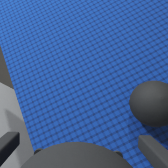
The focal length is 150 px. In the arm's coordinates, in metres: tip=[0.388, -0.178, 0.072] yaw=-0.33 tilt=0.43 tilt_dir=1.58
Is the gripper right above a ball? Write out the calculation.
Ball: pixel (155, 103)
Going straight down, the gripper lands at: (89, 137)
Gap right in the image ~ 0.088 m
Gap up in the image ~ 0.043 m
Image right, in the arm's axes = (cos(yaw), sin(yaw)) = (cos(-0.33), sin(-0.33)) = (0.946, -0.324)
Image up, in the arm's axes = (-sin(yaw), cos(yaw)) = (0.324, 0.946)
Move = gap right * image right + gap up * image up = 0.088 * (0.946, -0.324) + 0.043 * (0.324, 0.946) = (0.097, 0.012) m
Goal = tip + move = (0.388, -0.178) + (0.097, 0.012) = (0.485, -0.166) m
Distance to move = sqrt(0.097**2 + 0.012**2) = 0.098 m
Lined up (within 0.02 m)? 0.098 >= 0.02, so no
